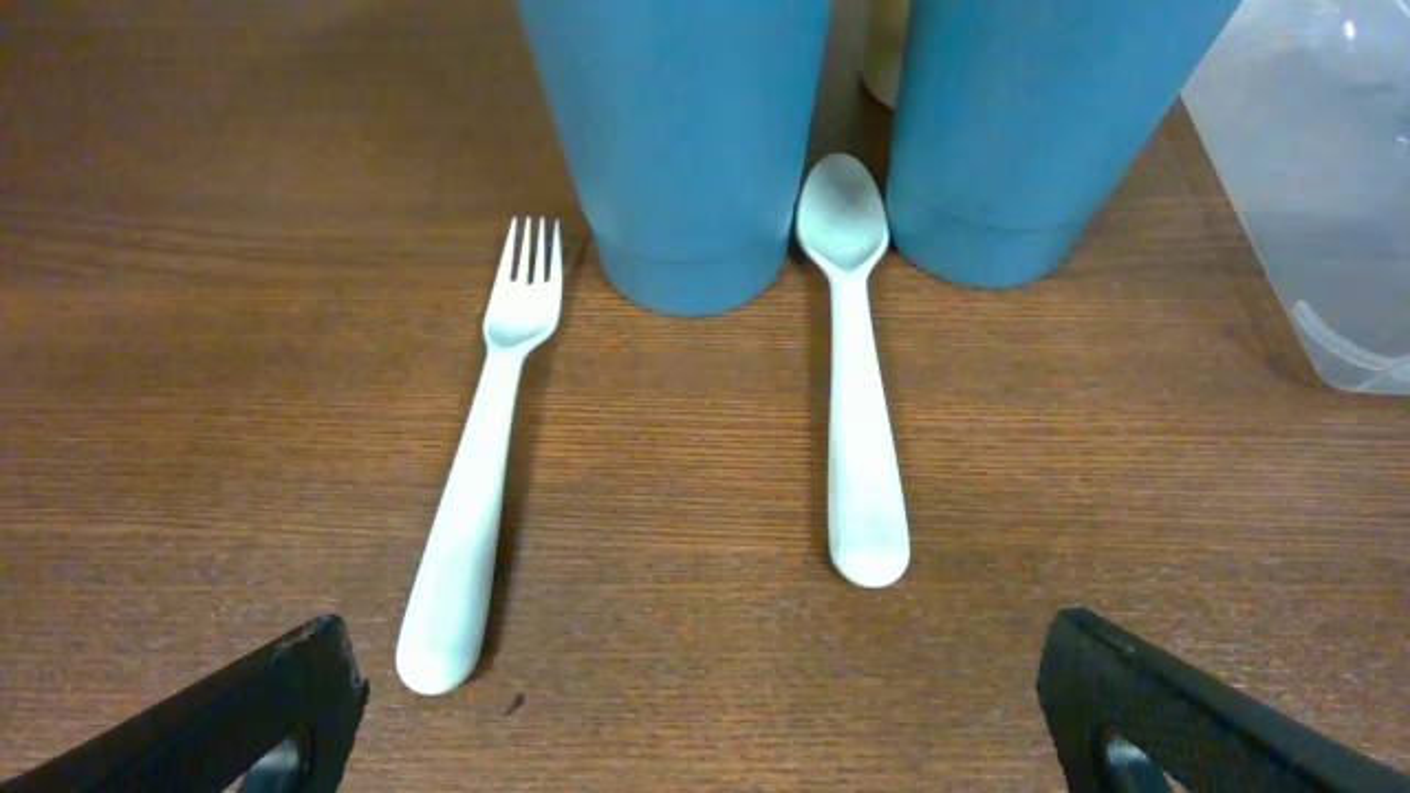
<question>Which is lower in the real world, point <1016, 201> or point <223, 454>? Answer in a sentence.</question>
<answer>Of point <1016, 201> and point <223, 454>, point <223, 454> is lower.</answer>
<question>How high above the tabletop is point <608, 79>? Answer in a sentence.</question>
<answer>Measured up from the tabletop, point <608, 79> is at 93mm.</answer>
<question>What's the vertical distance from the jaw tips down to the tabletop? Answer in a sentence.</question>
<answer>The fingertips are 99mm off the tabletop.</answer>
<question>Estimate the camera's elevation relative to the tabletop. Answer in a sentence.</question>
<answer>The camera is 198mm above the tabletop.</answer>
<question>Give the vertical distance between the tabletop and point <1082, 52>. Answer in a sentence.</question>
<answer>Measured up from the tabletop, point <1082, 52> is at 91mm.</answer>
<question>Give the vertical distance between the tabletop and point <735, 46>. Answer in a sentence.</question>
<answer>Relative to the tabletop, the height of point <735, 46> is 100mm.</answer>
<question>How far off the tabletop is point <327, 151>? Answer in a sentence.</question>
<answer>Point <327, 151> is 0mm above the tabletop.</answer>
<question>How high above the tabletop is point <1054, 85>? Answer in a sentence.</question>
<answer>Point <1054, 85> is 81mm above the tabletop.</answer>
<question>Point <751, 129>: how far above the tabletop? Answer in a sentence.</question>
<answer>Point <751, 129> is 74mm above the tabletop.</answer>
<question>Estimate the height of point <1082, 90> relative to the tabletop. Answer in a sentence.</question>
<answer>Relative to the tabletop, the height of point <1082, 90> is 80mm.</answer>
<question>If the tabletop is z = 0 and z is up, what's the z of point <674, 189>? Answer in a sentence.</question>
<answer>Point <674, 189> is 58mm above the tabletop.</answer>
